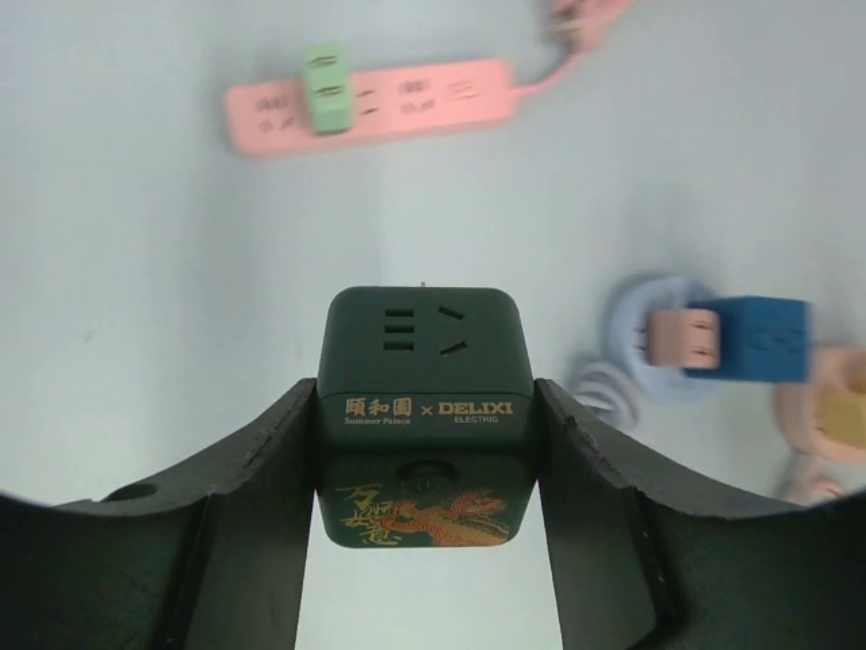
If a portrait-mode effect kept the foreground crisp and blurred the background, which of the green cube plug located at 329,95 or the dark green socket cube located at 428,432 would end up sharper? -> the dark green socket cube
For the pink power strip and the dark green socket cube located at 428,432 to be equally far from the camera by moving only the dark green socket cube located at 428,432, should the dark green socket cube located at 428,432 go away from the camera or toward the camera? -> away from the camera
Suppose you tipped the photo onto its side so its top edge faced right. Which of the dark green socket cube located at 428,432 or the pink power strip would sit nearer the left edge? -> the dark green socket cube
